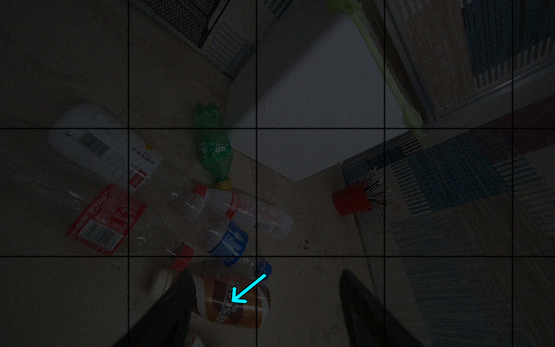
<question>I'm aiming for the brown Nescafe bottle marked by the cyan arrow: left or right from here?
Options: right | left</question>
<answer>left</answer>
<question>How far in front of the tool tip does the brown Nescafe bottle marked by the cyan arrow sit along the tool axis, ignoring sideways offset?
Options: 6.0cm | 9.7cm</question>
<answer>9.7cm</answer>
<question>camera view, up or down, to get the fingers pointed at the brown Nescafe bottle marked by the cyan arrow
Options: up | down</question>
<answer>down</answer>
